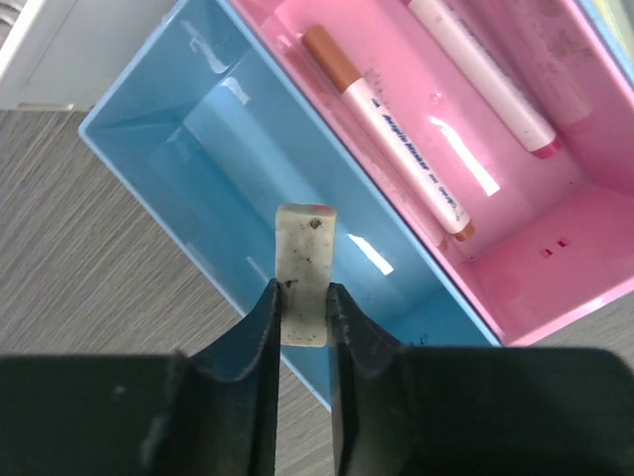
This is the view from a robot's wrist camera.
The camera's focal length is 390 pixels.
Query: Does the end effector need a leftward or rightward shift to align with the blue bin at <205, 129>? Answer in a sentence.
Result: For alignment with the blue bin at <205, 129>, the direction of travel is left.
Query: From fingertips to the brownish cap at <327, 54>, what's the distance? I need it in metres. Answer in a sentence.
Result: The brownish cap at <327, 54> lies roughly 0.107 m from the fingertips.
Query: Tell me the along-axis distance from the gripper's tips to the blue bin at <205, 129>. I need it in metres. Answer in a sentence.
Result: Ignoring sideways offset, the blue bin at <205, 129> is ahead of the fingertips along the tool axis by 0.095 m.
